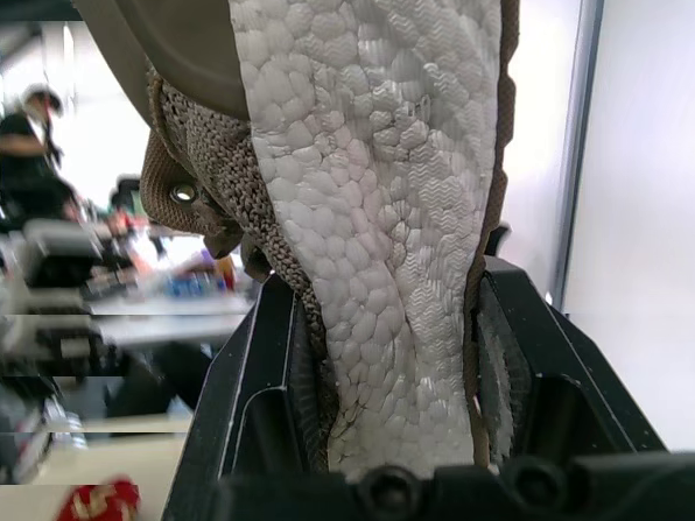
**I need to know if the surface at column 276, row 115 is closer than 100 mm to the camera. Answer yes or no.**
Yes

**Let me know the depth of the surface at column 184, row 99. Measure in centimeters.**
Approx. 7.2 cm

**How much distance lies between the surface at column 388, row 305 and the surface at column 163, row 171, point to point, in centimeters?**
Approx. 5.3 cm

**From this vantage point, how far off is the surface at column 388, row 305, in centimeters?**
Approx. 7.7 cm

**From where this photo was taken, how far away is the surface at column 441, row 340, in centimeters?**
Approx. 8.1 cm

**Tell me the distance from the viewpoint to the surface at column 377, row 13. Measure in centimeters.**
Approx. 6.3 cm

